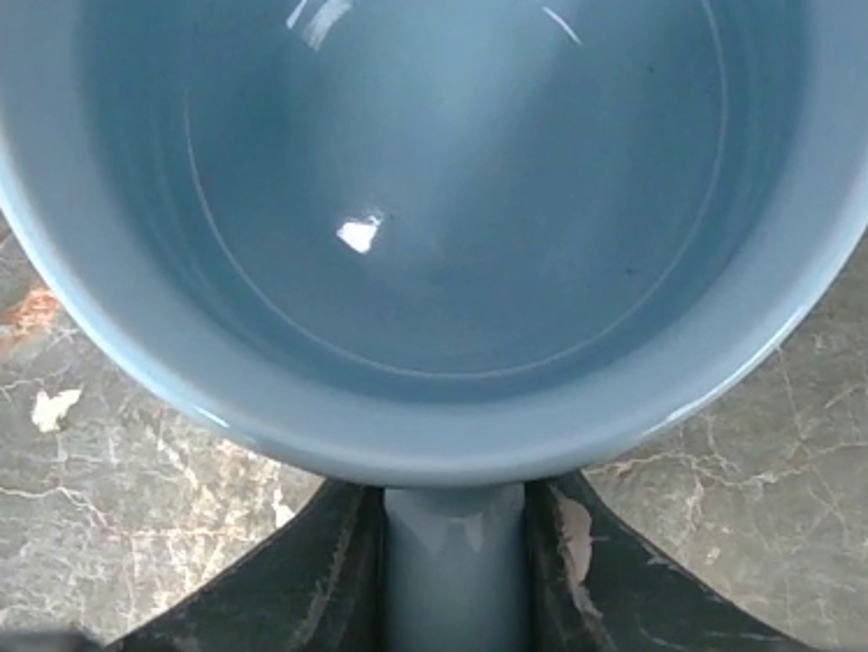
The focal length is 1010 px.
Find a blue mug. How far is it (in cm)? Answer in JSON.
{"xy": [437, 40], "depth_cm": 13.6}
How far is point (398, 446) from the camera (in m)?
0.098
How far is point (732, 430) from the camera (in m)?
0.190
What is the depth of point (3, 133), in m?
0.094
